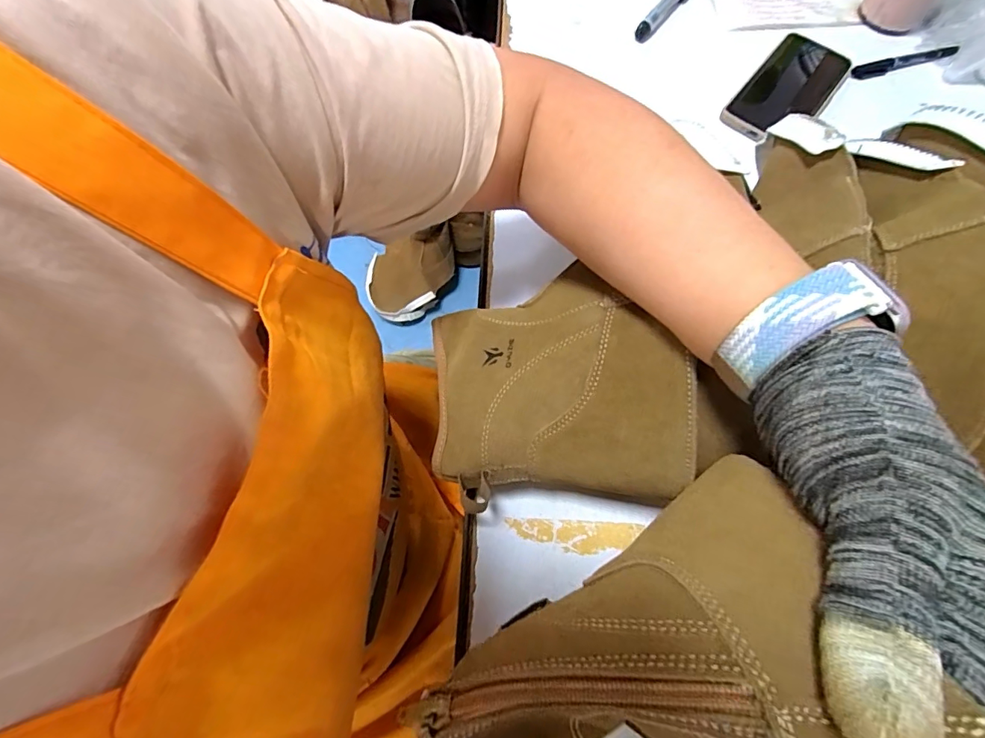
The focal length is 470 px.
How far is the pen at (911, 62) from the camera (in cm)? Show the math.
Edges: (850, 75), (957, 50)
Physical span across the view: about 12.3 cm
Apparent span = sqrt((957 - 850)^2 + (75 - 50)^2) = 110 px
Distance = focal length * physical span / apparent span = 470 * 12.3 / 110 = 52.6 cm
